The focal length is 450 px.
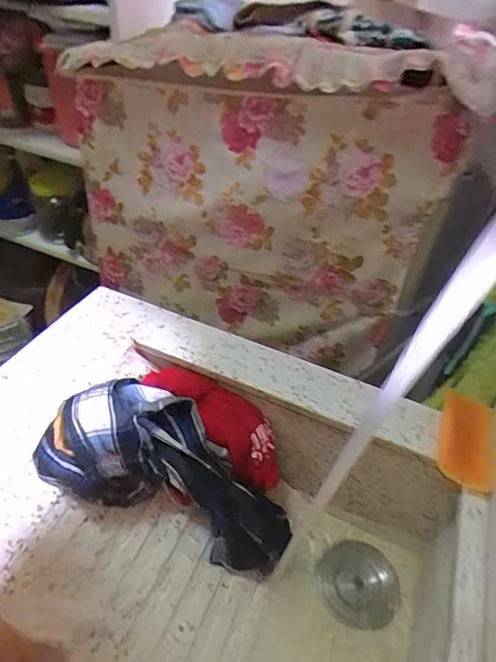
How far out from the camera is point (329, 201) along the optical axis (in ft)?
1.93

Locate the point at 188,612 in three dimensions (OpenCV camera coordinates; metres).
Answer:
(-0.066, 0.312, 0.501)

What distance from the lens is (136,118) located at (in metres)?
0.63

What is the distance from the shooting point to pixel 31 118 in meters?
1.03

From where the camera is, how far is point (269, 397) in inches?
22.27

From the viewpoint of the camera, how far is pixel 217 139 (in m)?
0.61

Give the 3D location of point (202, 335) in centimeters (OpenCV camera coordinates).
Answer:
(-6.2, 0.6, 61.4)

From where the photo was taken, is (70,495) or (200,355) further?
(200,355)

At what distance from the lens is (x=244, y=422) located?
1.883 feet

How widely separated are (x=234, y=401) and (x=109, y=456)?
0.17 meters

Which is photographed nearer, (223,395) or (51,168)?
(223,395)

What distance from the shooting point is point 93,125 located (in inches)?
26.03

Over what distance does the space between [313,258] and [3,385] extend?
43.2cm

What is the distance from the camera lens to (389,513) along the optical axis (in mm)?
607

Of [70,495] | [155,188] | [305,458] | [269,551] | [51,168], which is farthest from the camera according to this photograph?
[51,168]

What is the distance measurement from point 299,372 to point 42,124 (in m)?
0.87

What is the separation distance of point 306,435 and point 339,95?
0.41 m

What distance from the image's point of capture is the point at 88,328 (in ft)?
2.00

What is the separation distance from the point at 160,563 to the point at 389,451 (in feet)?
0.96

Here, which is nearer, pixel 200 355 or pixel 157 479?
pixel 157 479

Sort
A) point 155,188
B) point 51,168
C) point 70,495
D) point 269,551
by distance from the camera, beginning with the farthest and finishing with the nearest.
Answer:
point 51,168 → point 155,188 → point 269,551 → point 70,495

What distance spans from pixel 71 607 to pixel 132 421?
0.607 ft

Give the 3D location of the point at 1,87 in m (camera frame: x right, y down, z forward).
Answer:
(-0.551, -0.545, 1.012)
